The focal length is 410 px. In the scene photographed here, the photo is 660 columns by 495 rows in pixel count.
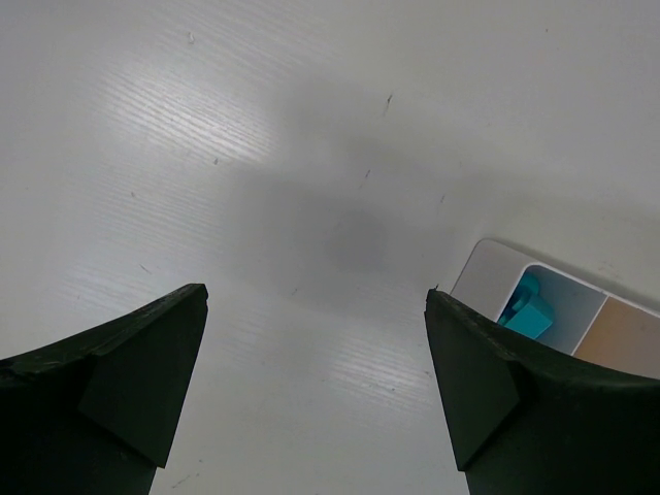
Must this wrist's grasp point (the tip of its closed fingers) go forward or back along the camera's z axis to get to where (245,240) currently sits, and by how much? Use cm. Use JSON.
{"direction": "forward", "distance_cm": 16.2}

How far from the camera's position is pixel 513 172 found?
1.049 feet

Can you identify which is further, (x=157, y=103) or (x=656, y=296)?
(x=656, y=296)

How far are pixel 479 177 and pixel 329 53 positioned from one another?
147 millimetres

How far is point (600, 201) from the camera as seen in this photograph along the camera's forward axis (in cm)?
33.4

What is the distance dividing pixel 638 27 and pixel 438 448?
38.7 centimetres

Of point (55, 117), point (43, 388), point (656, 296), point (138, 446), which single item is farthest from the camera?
point (656, 296)

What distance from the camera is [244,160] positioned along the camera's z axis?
296mm

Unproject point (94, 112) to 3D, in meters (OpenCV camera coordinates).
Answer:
(-0.163, -0.096, 0.277)

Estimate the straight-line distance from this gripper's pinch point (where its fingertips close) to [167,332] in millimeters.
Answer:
53

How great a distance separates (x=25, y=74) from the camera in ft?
0.876

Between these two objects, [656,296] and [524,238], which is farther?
[656,296]

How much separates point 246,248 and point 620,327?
0.280 m

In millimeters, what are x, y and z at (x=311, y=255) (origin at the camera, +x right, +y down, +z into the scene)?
(-14, 3, 320)

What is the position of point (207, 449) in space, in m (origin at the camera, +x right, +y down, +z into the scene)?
(-0.109, 0.176, 0.357)

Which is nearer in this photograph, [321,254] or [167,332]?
[167,332]

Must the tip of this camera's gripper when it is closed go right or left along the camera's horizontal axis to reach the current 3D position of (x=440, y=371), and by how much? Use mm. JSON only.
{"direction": "right", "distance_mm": 41}

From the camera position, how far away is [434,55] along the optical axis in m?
0.291

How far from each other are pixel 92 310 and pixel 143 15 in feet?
0.712

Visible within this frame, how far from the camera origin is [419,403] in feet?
1.206

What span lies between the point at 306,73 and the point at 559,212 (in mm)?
232

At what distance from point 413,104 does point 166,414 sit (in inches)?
10.34

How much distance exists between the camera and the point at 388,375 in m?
0.356

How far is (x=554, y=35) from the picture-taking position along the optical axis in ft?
0.972

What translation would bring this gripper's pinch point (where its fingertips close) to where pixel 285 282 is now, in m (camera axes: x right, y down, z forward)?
(-0.030, 0.008, 0.174)

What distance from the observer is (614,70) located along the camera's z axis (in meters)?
0.308

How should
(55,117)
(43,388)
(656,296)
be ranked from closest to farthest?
(43,388)
(55,117)
(656,296)
